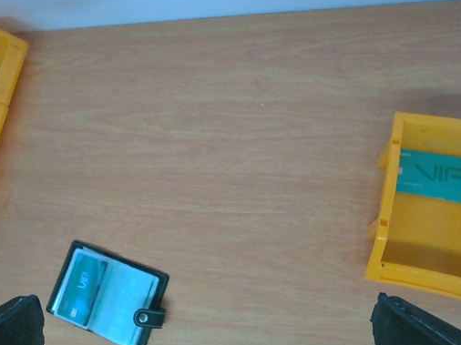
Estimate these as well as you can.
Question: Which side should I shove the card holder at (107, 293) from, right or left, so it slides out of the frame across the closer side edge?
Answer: right

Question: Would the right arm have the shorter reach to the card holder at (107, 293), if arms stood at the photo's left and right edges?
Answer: no

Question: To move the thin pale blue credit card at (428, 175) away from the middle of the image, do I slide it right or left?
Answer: right

